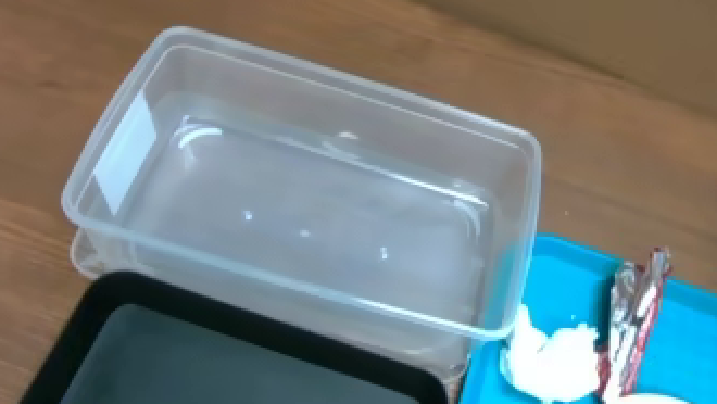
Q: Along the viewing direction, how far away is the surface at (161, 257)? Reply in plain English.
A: The surface at (161, 257) sits 48.9cm from the camera.
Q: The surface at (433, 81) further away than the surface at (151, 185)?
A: Yes.
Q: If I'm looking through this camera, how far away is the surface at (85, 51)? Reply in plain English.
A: In camera coordinates, the surface at (85, 51) has a depth of 67.6cm.
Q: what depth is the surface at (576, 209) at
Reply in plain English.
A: The surface at (576, 209) is at a depth of 65.7cm.
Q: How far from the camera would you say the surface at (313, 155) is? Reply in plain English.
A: By my estimate, the surface at (313, 155) is 64.2cm from the camera.
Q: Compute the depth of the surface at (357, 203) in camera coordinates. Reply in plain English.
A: In camera coordinates, the surface at (357, 203) has a depth of 62.3cm.
